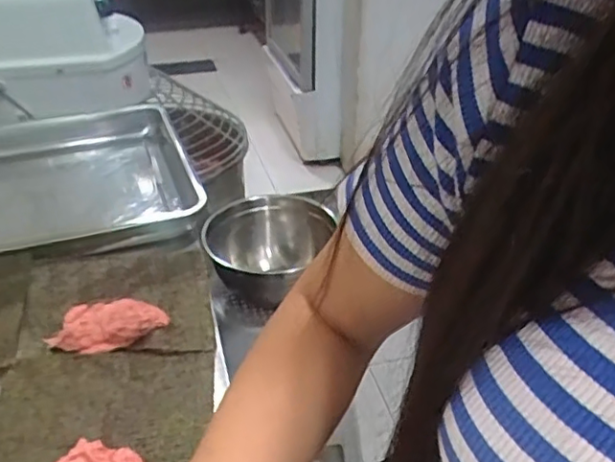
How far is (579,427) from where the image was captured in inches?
6.59

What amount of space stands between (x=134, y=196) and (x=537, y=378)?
77.1 cm

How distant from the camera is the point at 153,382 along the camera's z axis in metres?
0.607

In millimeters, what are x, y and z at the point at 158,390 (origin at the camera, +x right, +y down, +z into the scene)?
(-143, 154, 600)

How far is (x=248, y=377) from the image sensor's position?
1.172 feet

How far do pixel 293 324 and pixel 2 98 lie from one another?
1029 millimetres

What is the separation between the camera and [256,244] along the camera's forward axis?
1323 millimetres

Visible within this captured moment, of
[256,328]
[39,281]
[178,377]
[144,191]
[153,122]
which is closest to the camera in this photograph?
[178,377]

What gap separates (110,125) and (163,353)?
55.6 cm

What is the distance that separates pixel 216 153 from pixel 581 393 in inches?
48.75

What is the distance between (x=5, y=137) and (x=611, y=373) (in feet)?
3.300

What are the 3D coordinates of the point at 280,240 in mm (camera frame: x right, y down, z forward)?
(-58, 19, 1320)

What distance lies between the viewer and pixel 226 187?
1423 mm

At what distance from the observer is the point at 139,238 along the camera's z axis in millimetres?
785

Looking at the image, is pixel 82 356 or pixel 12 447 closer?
pixel 12 447

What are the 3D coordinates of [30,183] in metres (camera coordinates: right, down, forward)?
(-0.465, -0.079, 1.044)

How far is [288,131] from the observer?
256.0 centimetres

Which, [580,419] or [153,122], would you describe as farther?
[153,122]

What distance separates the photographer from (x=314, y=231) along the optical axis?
123.4 cm

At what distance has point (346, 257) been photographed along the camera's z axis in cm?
31.3

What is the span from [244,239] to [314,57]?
3.424ft

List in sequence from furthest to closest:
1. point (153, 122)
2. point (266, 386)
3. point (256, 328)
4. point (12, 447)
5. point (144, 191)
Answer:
point (256, 328)
point (153, 122)
point (144, 191)
point (12, 447)
point (266, 386)

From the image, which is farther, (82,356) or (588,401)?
(82,356)
